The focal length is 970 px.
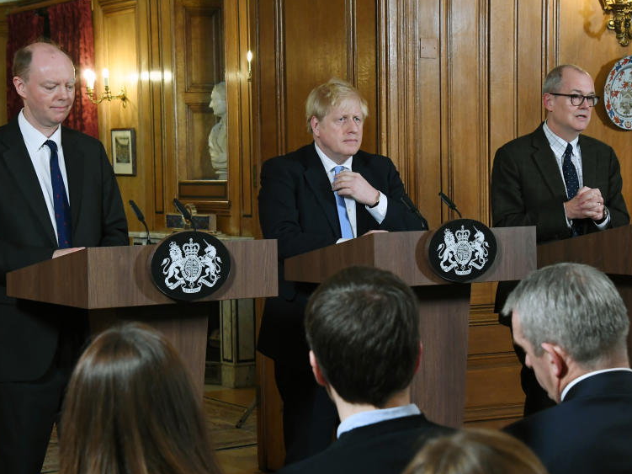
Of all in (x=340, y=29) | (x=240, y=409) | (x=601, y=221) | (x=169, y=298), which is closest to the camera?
(x=169, y=298)

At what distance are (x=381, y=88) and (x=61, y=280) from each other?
8.10 ft

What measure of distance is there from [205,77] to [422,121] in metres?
3.87

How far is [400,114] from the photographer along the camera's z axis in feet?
15.4

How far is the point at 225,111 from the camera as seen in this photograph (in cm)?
802

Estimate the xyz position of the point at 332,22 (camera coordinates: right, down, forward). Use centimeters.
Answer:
(8, -104, 469)

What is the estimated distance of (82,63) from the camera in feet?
30.1

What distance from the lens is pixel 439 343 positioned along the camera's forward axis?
3.03 meters

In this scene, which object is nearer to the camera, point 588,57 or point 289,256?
point 289,256

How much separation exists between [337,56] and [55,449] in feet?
8.98

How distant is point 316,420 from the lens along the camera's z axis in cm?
332

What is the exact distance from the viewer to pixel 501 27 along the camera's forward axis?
16.1ft

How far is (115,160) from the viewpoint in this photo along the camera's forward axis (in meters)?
9.05

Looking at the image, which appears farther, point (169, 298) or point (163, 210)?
point (163, 210)

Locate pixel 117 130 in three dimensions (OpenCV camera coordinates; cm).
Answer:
(-185, -99, 905)

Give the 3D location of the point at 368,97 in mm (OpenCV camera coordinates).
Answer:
(253, -677, 4696)

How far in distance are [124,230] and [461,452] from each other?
2.45m

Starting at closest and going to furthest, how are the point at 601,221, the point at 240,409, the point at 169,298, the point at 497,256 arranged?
the point at 169,298, the point at 497,256, the point at 601,221, the point at 240,409

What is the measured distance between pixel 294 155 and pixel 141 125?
551cm

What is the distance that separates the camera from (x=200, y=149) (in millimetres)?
8354

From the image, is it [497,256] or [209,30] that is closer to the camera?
[497,256]

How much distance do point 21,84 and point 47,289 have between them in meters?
0.80

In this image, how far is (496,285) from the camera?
5049 millimetres
